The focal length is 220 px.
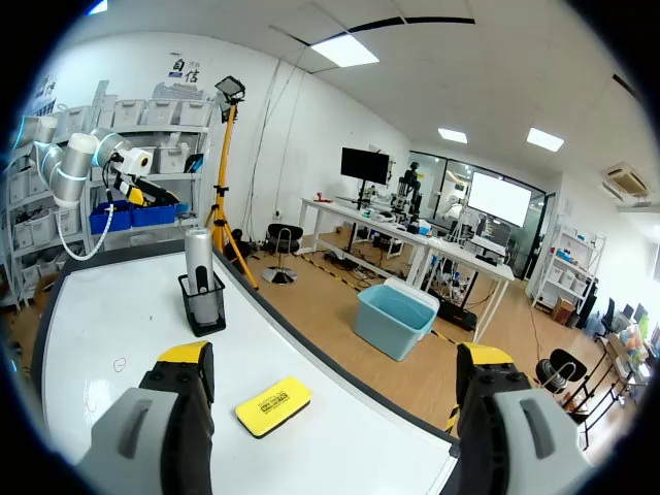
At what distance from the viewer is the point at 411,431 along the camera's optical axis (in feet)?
0.763

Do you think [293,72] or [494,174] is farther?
[494,174]

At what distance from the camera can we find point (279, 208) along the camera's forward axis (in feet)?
9.893

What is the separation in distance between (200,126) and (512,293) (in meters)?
4.956

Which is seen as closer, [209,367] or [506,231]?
[209,367]

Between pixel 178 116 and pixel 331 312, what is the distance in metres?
2.175

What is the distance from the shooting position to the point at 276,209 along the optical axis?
298.6 cm

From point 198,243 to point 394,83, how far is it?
326.9 cm

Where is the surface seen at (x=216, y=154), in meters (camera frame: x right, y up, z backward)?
(-1.353, 1.116, -2.014)

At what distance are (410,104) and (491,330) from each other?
11.685 ft

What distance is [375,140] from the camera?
411.7 centimetres

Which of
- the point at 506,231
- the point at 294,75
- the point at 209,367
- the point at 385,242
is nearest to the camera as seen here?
the point at 209,367

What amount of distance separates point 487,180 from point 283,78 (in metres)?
2.734

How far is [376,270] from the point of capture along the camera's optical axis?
7.907 feet

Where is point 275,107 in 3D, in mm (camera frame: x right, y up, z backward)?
(-776, 1887, -2300)

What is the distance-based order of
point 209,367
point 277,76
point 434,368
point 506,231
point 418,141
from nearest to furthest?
point 209,367
point 434,368
point 506,231
point 277,76
point 418,141

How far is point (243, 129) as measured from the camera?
2.130 meters

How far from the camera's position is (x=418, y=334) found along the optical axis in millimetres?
1240

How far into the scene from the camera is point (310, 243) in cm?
324.3

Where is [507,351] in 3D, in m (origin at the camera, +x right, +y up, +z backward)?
(1.721, -0.983, -1.486)

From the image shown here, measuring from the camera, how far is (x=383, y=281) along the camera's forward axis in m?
2.594

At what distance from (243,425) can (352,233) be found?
3014mm

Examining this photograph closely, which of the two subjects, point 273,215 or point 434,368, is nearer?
point 434,368
